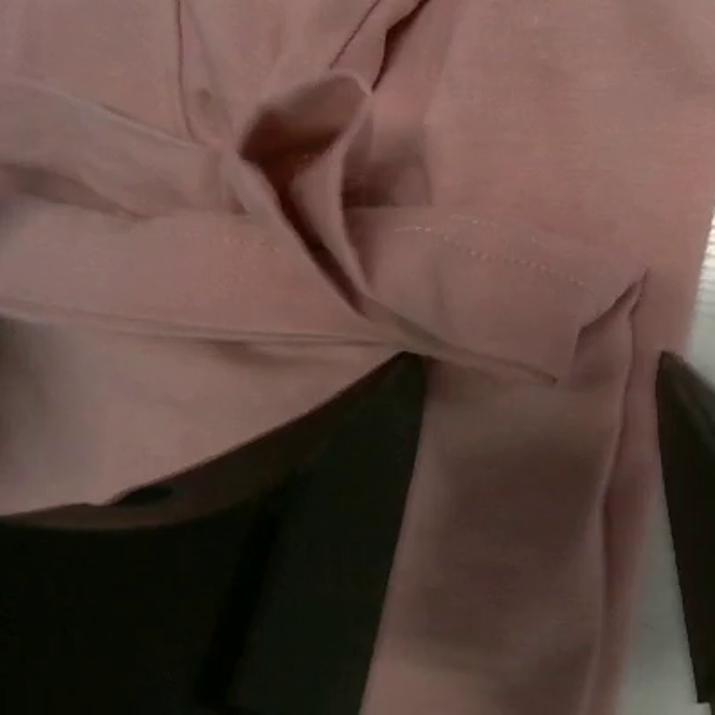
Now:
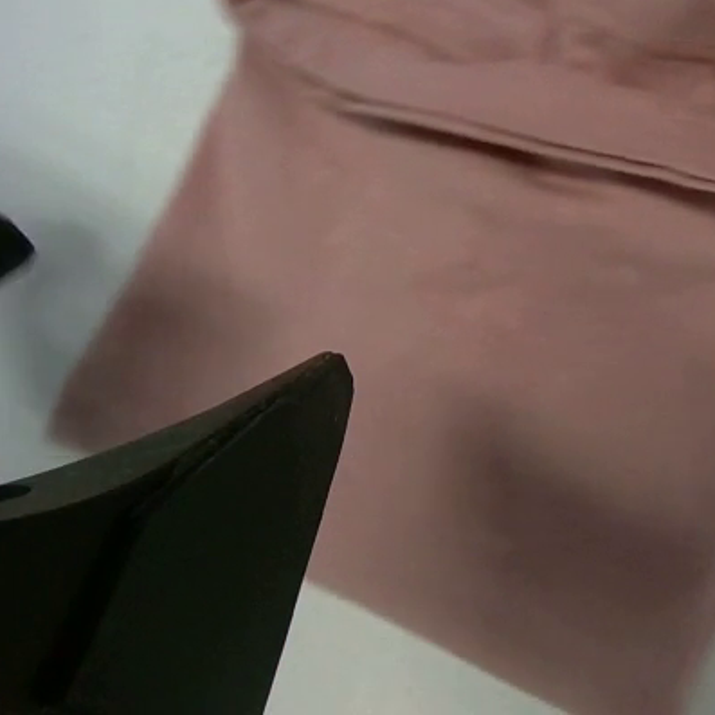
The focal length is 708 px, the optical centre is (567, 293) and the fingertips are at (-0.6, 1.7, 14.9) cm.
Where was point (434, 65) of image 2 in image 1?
[97, 225]
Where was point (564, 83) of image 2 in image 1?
[245, 238]
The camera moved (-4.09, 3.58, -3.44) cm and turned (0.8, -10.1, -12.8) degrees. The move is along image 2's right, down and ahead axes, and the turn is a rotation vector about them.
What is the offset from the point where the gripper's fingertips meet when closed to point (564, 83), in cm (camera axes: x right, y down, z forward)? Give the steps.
In image 1: (245, 238)
Lens distortion: small
With the camera's turn undone = (245, 238) rotated by (-0.8, 10.1, 12.8) degrees = (403, 198)
Shift in x = 403 - 564 = -161 px
Pixels from centre = 403 - 567 = -164 px
Depth = (focal length * move right - pixels from centre * move ahead) / shift = (708 * (-4.09) - (-164) * (-3.44)) / (-161) = (-2895.72 - 564.16) / (-161) = -3459.88 / (-161) = 21.5 cm
Right of the camera = (x - centre x) * depth / focal length = (564 - 567) * 21.5 / 708 = -0.1 cm
Down from the camera = (y - centre y) * depth / focal length = (83 - 293) * 21.5 / 708 = -6.4 cm
From the fingertips = (right, down, depth) - fingertips = (-0.1, -6.4, 21.5) - (-0.6, 1.7, 14.9) = (0.5, -8.1, 6.6) cm
Would closing now pinch that exact spot? no
